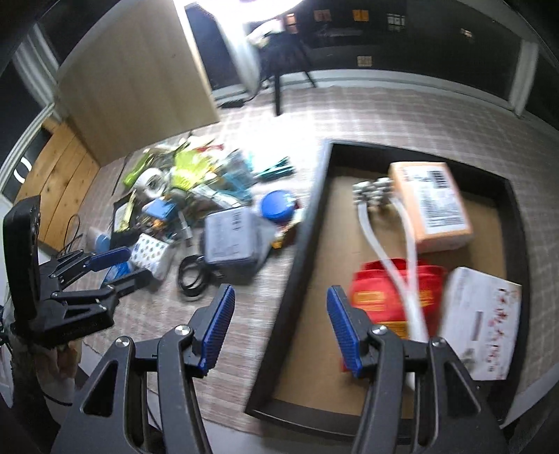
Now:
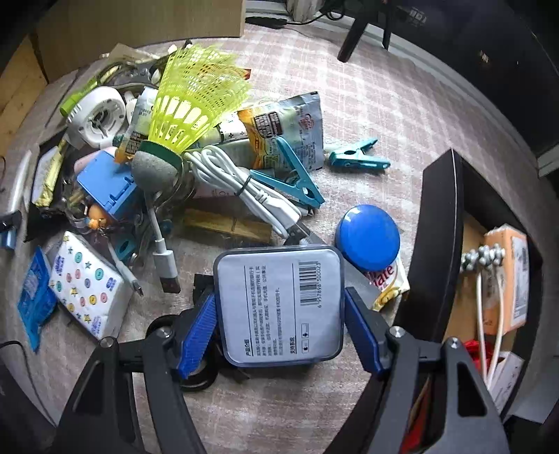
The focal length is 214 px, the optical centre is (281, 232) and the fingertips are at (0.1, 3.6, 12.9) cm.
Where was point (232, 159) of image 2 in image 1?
[211, 188]
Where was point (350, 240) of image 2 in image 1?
[264, 208]
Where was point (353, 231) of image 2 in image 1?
[266, 204]
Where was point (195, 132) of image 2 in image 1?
[193, 181]
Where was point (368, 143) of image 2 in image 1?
[282, 160]
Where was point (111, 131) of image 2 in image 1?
[160, 190]
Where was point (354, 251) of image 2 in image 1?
[267, 212]
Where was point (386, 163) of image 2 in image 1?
[291, 167]
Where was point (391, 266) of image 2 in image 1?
[292, 216]
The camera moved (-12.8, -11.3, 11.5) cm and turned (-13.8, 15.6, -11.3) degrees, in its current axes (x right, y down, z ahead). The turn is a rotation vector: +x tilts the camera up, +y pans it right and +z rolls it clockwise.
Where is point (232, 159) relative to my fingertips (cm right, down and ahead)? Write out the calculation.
In image 1: (211, 188)
Lens distortion: small
Corrected for the turn = (211, 188) rotated by (13.8, -15.6, 11.3) degrees = (146, 96)
Disparity in x = 146 - 232 = -86 px
Pixels from centre = 146 - 281 = -135 px
Depth = (focal length × move right - pixels from centre × move ahead) / disparity = (214 × (-12.8) - (-135) × 11.5) / (-86) = (-2739.2 - (-1552.5)) / (-86) = -1186.7 / (-86) = 13.8 cm
Right of the camera ≈ -3.3 cm
Down from the camera ≈ -5.0 cm
Offset = (right, down, depth) - fingertips = (-3.3, -5.0, 13.8) - (0.1, 3.6, 12.9) = (-3.4, -8.6, 0.9) cm
Between the fingers? no
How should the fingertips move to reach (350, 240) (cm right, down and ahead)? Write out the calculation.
In image 1: (264, 208)
Lens distortion: small
Corrected for the turn = (264, 208) rotated by (13.8, -15.6, 11.3) degrees = (211, 141)
Disparity in x = 211 - 350 = -139 px
Pixels from centre = 211 - 281 = -70 px
Depth = (focal length × move right - pixels from centre × move ahead) / disparity = (214 × (-12.8) - (-70) × 11.5) / (-139) = (-2739.2 - (-805)) / (-139) = -1934.2 / (-139) = 13.9 cm
Right of the camera ≈ 4.7 cm
Down from the camera ≈ 0.5 cm
Offset = (right, down, depth) - fingertips = (4.7, 0.5, 13.9) - (0.1, 3.6, 12.9) = (4.6, -3.1, 1.0) cm
Between the fingers? no
